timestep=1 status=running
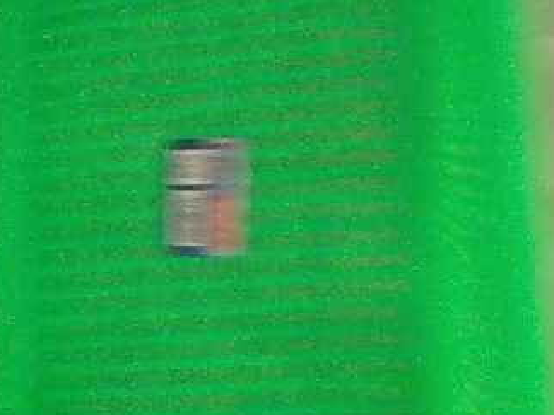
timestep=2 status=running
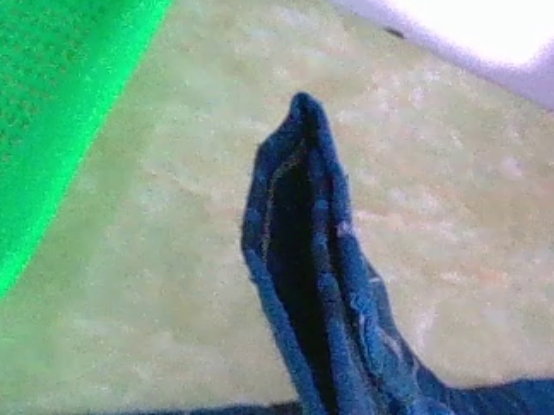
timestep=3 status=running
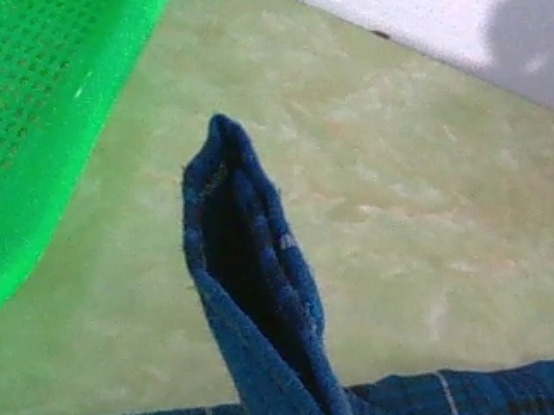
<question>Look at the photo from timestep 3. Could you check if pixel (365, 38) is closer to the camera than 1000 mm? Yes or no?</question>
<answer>Yes.</answer>
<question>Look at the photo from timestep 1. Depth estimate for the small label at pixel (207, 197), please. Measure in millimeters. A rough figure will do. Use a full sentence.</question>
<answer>The camera is separated from the small label at pixel (207, 197) by 318 mm.</answer>
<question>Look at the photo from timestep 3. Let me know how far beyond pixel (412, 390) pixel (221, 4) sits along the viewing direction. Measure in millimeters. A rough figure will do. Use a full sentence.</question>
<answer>Seen from the camera, pixel (221, 4) lies further off than pixel (412, 390) by about 168 mm.</answer>
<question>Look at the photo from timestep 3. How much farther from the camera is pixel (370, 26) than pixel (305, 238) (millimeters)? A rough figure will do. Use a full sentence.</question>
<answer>Subtracting the depth of pixel (305, 238) from that of pixel (370, 26) gives 149 mm.</answer>
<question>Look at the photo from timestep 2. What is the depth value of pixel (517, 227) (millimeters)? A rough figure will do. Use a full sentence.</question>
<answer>The depth of pixel (517, 227) is 476 mm.</answer>
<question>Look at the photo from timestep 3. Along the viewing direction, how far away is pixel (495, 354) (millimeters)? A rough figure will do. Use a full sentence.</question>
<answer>Pixel (495, 354) has a depth from the camera of 393 mm.</answer>
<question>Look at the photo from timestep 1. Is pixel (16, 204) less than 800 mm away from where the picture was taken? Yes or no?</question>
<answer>Yes.</answer>
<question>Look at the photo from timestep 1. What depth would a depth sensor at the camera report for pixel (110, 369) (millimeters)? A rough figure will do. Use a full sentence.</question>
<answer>Measured from the camera, pixel (110, 369) is 314 mm away.</answer>
